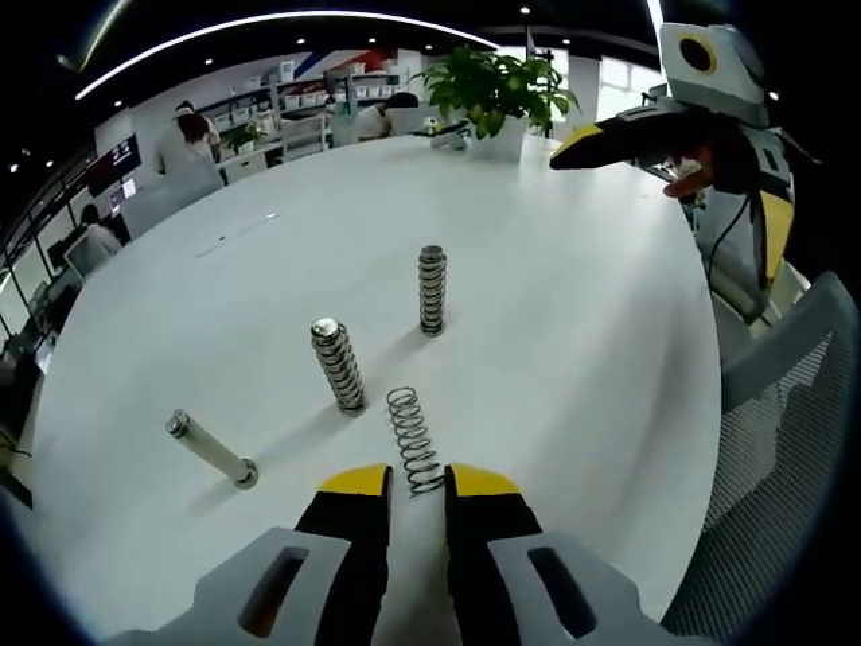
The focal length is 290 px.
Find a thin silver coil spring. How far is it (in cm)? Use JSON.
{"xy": [413, 434], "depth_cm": 13.8}
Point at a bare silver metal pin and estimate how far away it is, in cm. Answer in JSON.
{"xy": [210, 448], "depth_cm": 8.7}
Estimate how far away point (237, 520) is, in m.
0.098
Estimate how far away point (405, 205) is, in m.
0.357
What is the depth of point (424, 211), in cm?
33.7
